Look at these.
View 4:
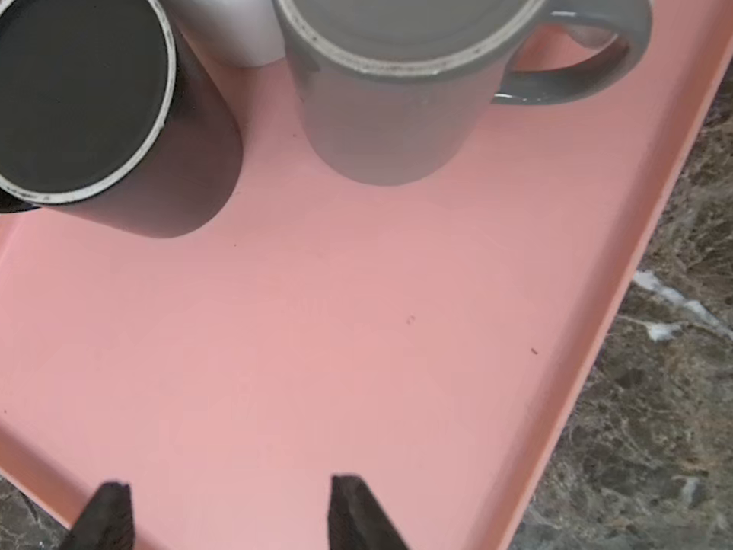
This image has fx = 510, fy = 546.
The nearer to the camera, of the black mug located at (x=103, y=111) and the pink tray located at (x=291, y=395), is the black mug.
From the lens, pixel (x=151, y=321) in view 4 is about 0.237m away.
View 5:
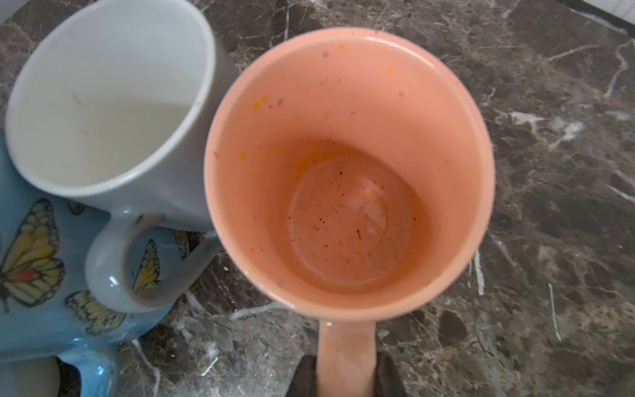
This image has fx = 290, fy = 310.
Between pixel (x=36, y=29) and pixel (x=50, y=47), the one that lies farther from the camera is pixel (x=36, y=29).
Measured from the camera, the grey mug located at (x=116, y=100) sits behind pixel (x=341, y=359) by 0.060m.
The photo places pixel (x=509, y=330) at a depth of 0.143m.
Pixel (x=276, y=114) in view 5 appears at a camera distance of 0.112m.
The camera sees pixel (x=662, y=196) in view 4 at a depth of 0.231m.
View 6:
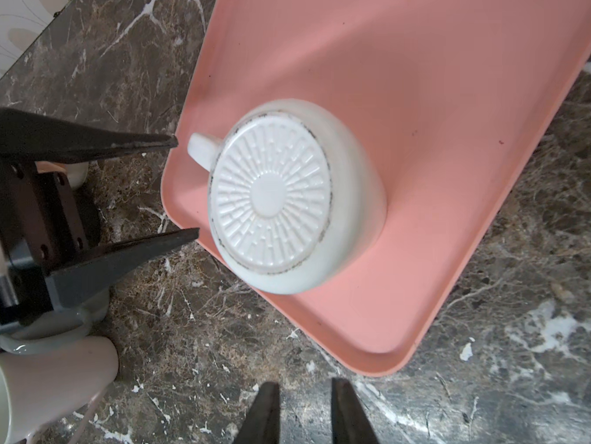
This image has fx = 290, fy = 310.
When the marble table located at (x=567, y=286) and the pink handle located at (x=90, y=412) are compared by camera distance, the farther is the pink handle.
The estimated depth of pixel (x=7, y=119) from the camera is 0.142m.
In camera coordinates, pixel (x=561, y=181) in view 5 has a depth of 0.159m.
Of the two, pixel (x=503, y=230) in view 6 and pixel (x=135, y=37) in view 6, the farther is pixel (x=135, y=37) in view 6.
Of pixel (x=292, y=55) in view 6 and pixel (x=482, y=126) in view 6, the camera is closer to pixel (x=482, y=126) in view 6.
